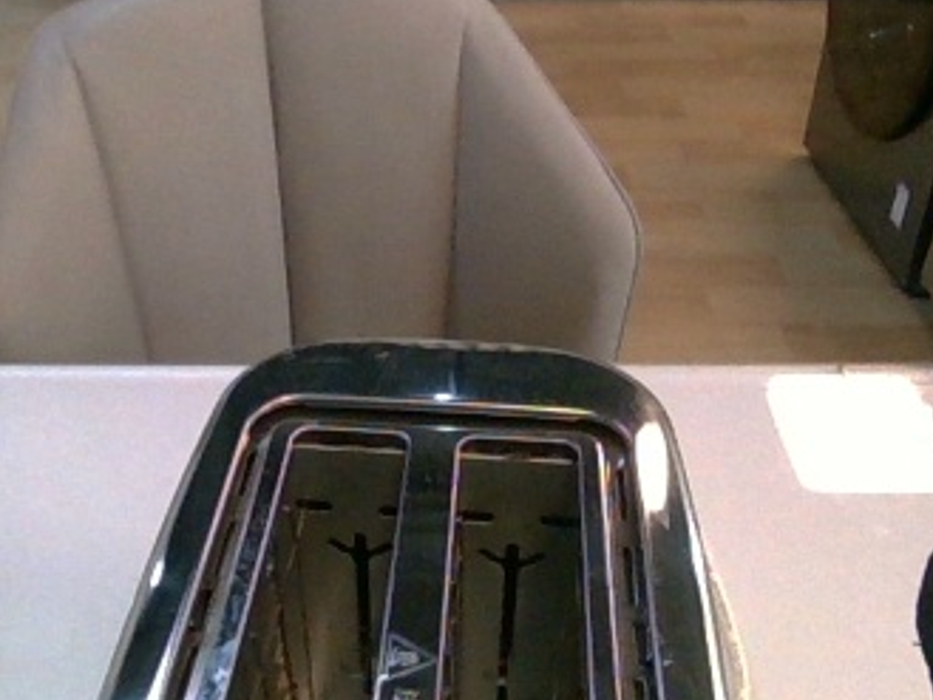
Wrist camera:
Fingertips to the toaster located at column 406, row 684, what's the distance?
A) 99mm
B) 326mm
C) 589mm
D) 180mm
D
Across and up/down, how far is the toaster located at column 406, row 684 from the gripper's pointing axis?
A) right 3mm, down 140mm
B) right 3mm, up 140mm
A
